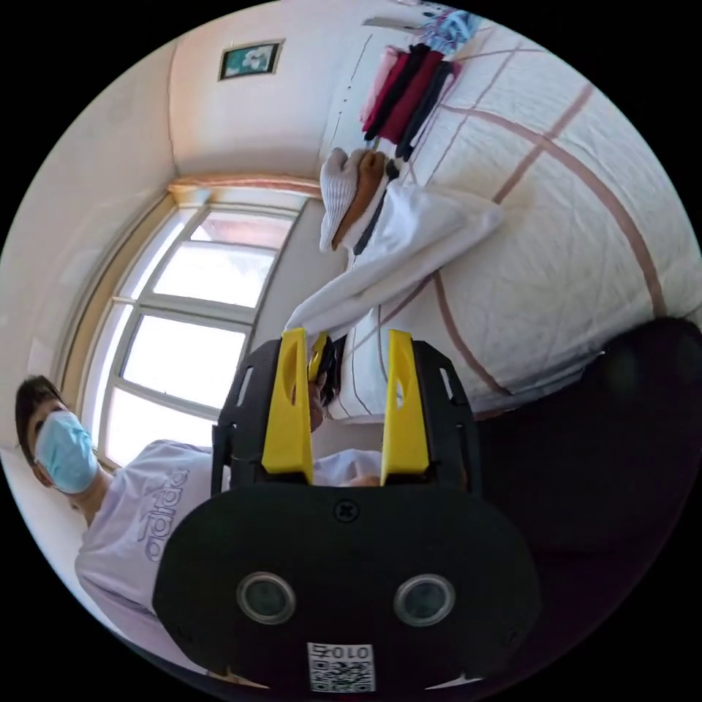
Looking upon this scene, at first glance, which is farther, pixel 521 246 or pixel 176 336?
pixel 176 336

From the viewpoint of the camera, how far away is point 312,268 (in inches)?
55.27

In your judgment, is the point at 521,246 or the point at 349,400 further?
the point at 349,400

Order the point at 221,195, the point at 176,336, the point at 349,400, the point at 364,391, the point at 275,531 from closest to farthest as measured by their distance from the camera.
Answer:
1. the point at 275,531
2. the point at 364,391
3. the point at 349,400
4. the point at 176,336
5. the point at 221,195

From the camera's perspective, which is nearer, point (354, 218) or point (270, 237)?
point (354, 218)

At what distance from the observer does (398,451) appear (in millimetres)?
64

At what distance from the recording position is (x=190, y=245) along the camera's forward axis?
4.611 ft

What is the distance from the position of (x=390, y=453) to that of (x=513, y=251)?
15.2 centimetres

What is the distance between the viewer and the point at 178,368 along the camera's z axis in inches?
45.46

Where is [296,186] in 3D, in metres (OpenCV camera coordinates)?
(-0.526, -1.659, 1.511)

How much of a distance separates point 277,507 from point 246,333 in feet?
4.715

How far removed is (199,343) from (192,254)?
0.938 m

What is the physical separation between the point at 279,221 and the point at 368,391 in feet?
7.137

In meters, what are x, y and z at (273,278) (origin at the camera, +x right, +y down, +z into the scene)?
(-0.562, -0.592, 1.357)

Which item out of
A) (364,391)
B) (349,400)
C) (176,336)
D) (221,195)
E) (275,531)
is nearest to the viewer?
(275,531)

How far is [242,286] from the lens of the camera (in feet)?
4.746

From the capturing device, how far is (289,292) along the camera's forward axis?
52.48 inches

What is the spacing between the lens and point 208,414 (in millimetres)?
1110

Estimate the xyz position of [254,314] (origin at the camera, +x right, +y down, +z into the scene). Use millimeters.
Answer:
(-648, -304, 1268)

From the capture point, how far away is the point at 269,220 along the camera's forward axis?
5.861ft

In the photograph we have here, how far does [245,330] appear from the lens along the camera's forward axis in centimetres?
130.5

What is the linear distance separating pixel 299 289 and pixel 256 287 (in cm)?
42.2

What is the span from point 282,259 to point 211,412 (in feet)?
3.964
